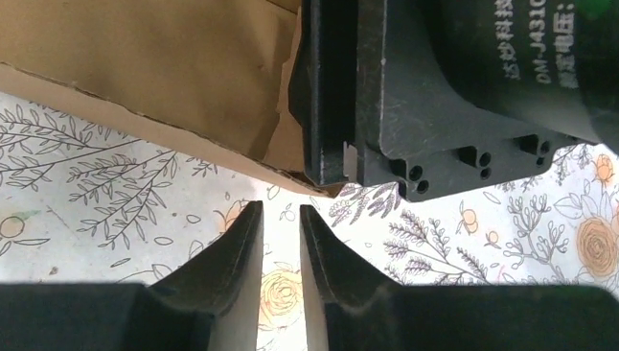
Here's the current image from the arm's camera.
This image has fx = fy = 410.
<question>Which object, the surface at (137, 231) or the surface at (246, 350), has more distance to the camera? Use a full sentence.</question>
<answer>Between the surface at (137, 231) and the surface at (246, 350), the one lying at greater depth is the surface at (137, 231).</answer>
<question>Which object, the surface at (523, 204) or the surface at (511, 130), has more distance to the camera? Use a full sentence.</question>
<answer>Between the surface at (523, 204) and the surface at (511, 130), the one lying at greater depth is the surface at (523, 204).</answer>
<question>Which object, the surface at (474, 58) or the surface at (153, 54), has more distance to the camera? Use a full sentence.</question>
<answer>Between the surface at (474, 58) and the surface at (153, 54), the one lying at greater depth is the surface at (153, 54).</answer>
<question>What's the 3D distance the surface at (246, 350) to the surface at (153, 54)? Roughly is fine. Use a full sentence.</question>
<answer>The 3D distance between the surface at (246, 350) and the surface at (153, 54) comes to 14 cm.</answer>
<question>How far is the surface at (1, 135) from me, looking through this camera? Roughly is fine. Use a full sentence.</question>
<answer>Along the camera's viewing axis, the surface at (1, 135) is 16 cm out.</answer>
